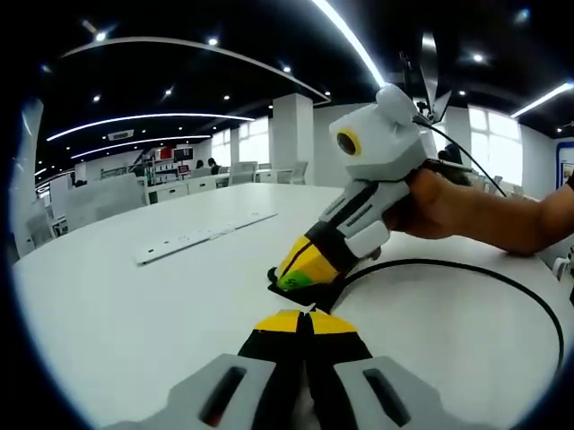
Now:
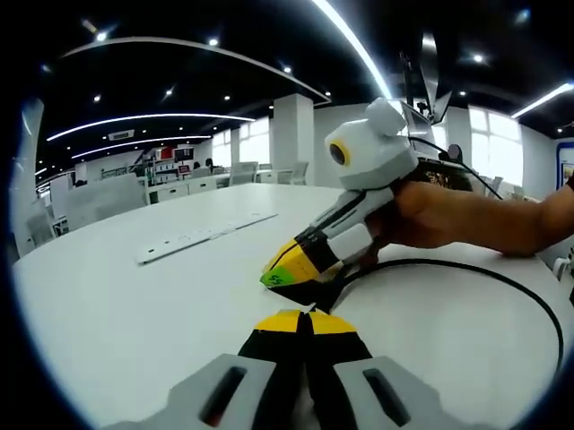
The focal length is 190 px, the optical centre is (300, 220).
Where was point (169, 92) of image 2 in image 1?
[168, 92]
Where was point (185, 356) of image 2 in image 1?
[185, 356]
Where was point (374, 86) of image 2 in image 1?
[374, 85]
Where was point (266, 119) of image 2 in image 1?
[266, 119]
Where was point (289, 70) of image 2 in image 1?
[288, 70]
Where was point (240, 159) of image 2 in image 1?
[240, 158]
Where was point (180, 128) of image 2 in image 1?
[180, 128]
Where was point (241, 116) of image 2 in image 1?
[241, 116]
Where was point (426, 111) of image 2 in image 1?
[426, 111]
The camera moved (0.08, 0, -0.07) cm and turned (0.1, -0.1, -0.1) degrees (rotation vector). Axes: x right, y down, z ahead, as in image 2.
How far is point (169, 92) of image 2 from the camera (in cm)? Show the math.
Same point in image 1: (168, 92)
Lens distortion: too large to triangulate
Estimated depth ≈ 251.0 cm
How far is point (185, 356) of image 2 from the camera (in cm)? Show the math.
Same point in image 1: (185, 356)
Lens distortion: too large to triangulate
Estimated depth ≈ 8.2 cm
